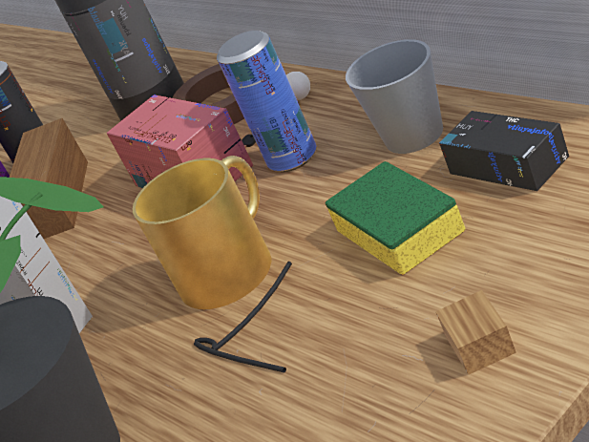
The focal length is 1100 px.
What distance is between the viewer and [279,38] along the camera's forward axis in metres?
1.43

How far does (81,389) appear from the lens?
789 millimetres

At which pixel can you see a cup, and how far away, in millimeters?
(403,100), 982 millimeters

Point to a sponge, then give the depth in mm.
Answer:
(395, 217), 893 mm

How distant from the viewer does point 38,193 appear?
2.604ft

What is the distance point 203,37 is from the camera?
155.8 cm

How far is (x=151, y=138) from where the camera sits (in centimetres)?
108.3

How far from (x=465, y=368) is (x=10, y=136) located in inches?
26.58

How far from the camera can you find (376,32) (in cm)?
127.8

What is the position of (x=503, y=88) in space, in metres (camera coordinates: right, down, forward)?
(0.224, -0.142, 1.188)

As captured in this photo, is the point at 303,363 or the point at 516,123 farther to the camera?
the point at 516,123

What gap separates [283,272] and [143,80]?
1.324 feet

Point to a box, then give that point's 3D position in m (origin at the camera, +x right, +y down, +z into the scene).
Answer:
[174, 137], at (-0.116, -0.080, 1.066)

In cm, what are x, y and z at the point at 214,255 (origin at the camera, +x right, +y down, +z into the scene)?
(-6.7, 2.9, 91.5)

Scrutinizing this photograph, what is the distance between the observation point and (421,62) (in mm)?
1023

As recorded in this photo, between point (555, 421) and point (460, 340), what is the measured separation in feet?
0.28

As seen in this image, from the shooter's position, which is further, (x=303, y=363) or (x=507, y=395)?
(x=303, y=363)

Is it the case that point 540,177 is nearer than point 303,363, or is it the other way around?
point 303,363

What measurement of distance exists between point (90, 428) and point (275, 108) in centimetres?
37.1

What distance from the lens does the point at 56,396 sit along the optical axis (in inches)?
30.13
